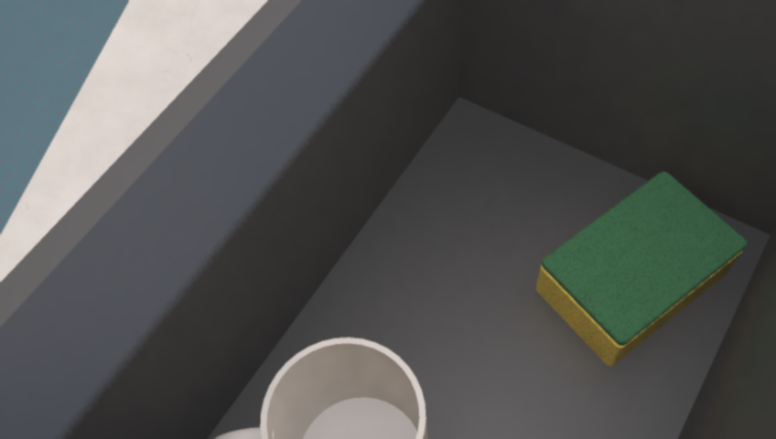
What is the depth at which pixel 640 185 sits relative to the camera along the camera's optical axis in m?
0.528

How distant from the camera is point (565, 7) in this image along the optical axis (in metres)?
0.449

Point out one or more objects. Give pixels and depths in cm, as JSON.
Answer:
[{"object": "sponge", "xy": [638, 266], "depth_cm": 45.3}]

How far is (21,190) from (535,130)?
124.5 cm

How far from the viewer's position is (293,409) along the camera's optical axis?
0.414 meters

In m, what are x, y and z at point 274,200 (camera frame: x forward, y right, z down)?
(0.397, -0.058, -0.010)

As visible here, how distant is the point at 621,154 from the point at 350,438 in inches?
10.26

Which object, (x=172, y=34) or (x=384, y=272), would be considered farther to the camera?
(x=172, y=34)

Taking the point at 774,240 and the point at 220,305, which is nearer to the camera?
the point at 220,305

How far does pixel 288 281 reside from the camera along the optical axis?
45.8cm

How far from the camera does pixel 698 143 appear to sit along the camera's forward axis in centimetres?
47.4

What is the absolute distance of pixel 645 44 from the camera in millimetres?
437

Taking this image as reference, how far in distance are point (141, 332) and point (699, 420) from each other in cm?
28.2

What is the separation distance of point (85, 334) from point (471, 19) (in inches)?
12.46

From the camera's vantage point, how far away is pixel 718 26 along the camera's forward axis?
1.311 feet

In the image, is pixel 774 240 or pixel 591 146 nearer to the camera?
pixel 774 240

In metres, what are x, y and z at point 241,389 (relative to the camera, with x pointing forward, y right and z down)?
(0.469, -0.090, 0.104)

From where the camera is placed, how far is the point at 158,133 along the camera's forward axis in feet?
0.991
